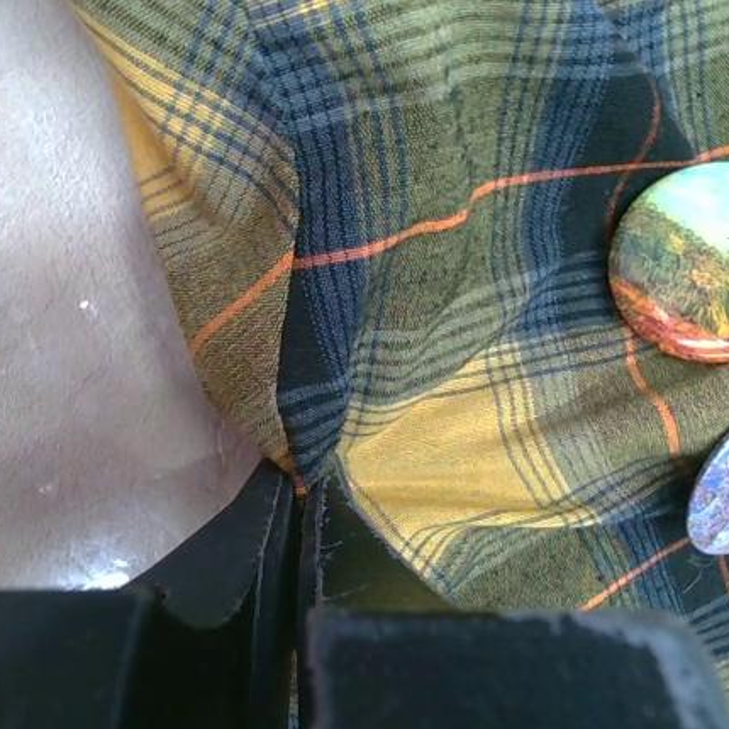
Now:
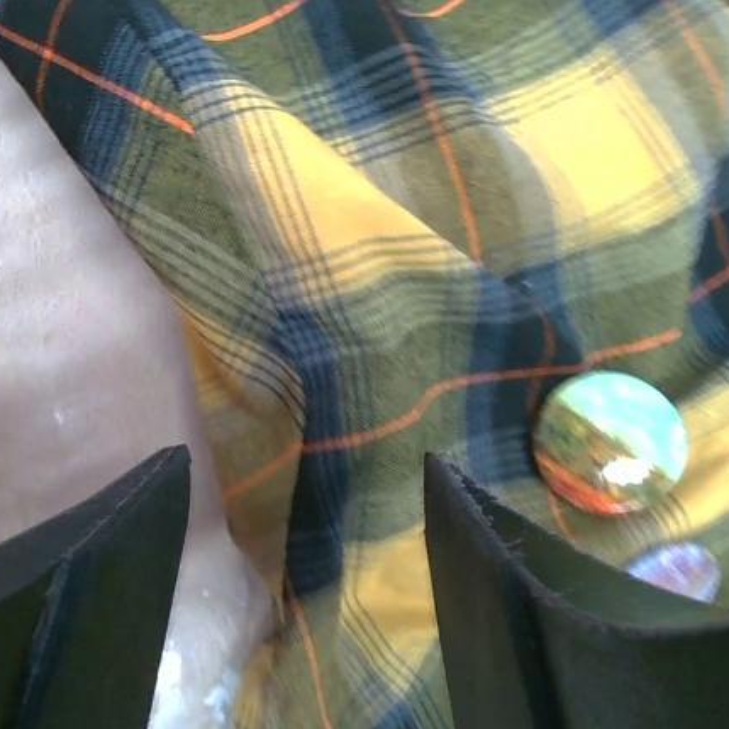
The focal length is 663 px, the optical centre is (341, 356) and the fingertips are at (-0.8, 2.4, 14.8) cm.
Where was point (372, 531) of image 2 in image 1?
[381, 385]
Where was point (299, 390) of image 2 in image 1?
[290, 171]
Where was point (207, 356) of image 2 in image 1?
[146, 125]
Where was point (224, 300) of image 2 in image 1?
[167, 16]
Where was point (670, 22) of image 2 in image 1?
out of view
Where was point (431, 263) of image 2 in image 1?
out of view
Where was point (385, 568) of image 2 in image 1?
[395, 437]
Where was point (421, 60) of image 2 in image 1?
out of view
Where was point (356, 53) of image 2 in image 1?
out of view
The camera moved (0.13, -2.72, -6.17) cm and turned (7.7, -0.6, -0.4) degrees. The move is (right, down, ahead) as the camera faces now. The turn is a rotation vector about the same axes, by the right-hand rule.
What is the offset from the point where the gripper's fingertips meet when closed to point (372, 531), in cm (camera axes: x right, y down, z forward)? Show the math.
Same point in image 1: (381, 385)
Lens distortion: small
With the camera's turn undone = (381, 385) rotated by (-7.7, 0.6, 0.4) degrees = (388, 476)
Shift in y = 476 - 531 = -55 px
Pixels from centre = 476 - 356 = 120 px
Depth = (focal length · move down - pixels from centre · move ahead) / shift = (663 · (-2.72) - 120 · (-6.17)) / (-55) = (-1803.36 - (-740.4)) / (-55) = -1062.96 / (-55) = 19.3 cm
Right of the camera = (x - centre x) · depth / focal length = (372 - 341) · 19.3 / 663 = 0.9 cm
Down from the camera = (y - centre y) · depth / focal length = (531 - 356) · 19.3 / 663 = 5.1 cm
Offset = (right, down, depth) - fingertips = (0.9, 5.1, 19.3) - (-0.8, 2.4, 14.8) = (1.7, 2.7, 4.5) cm
Would the fingertips close on that exact spot? no
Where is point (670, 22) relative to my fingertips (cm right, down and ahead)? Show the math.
Same point in image 1: out of view, so can't triangulate
Estimated depth ≈ 20.6 cm
Right of the camera ≈ 10.4 cm
Down from the camera ≈ -10.5 cm
Offset = (right, down, depth) - fingertips = (10.4, -10.5, 20.6) - (-0.8, 2.4, 14.8) = (11.2, -12.9, 5.8) cm
Would the fingertips close on that exact spot? no
